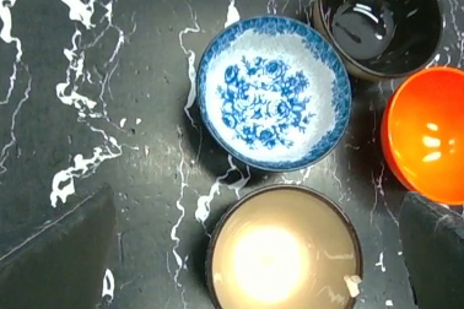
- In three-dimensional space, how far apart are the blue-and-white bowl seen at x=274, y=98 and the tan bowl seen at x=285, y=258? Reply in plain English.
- Somewhere around 12.9 cm.
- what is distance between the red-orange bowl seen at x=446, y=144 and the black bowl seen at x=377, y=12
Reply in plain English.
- I'd say 13.1 cm.
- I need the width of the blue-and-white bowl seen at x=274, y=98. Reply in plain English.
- Something like 11.5 cm.
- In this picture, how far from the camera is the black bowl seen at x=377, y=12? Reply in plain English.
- Estimated at 42.6 cm.
